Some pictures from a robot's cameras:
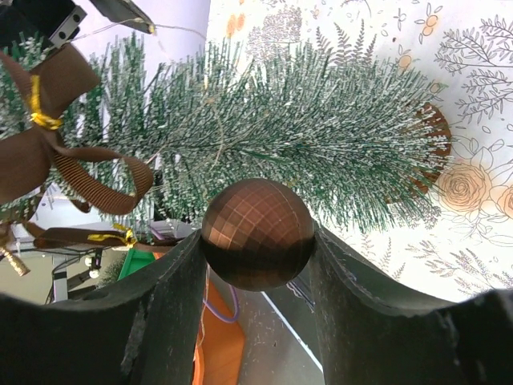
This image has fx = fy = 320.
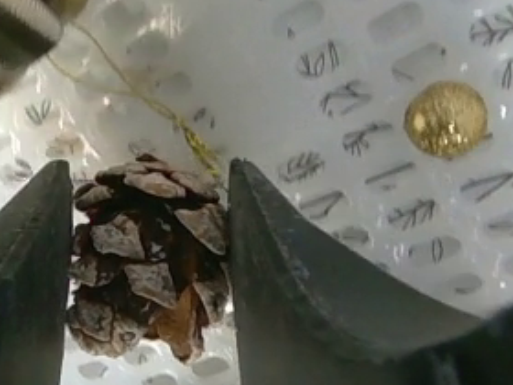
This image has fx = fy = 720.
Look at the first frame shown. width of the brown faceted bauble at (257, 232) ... 4.6 centimeters.
